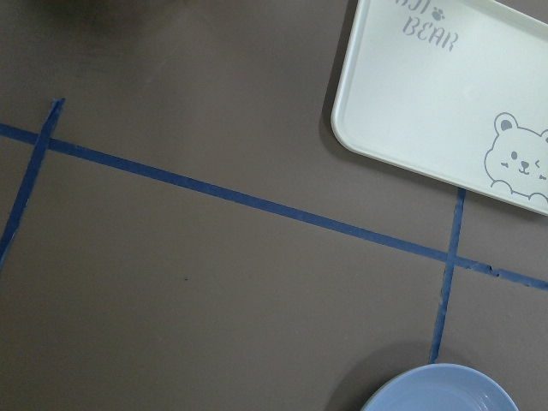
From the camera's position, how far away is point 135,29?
36.3cm

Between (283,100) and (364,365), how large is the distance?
0.27 meters

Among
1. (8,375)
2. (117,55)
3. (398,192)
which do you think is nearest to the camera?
(8,375)

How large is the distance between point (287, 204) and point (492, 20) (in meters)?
0.33

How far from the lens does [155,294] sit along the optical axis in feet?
1.12

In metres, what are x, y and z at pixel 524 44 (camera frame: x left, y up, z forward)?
(-0.290, 0.189, 0.460)

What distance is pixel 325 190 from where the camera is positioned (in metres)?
0.39

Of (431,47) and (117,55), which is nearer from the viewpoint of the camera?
(117,55)

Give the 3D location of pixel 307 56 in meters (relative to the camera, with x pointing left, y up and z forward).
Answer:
(-0.033, 0.151, 0.398)

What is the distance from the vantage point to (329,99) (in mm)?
399

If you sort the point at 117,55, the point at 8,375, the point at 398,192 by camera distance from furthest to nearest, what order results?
the point at 398,192
the point at 117,55
the point at 8,375

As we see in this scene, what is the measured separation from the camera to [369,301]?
386 mm

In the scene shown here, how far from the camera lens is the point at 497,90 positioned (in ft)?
1.46

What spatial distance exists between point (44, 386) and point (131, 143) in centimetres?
21.1

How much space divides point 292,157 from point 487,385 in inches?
11.34

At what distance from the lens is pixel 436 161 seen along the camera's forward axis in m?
0.42

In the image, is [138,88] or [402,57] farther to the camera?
[402,57]

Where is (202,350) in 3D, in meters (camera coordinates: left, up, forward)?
(0.062, -0.124, 0.346)

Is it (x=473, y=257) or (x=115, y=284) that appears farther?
(x=473, y=257)

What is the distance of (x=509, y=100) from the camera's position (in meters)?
0.45

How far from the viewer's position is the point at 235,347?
13.87 inches

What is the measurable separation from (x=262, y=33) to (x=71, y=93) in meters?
0.18

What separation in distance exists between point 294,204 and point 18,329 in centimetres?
25.2
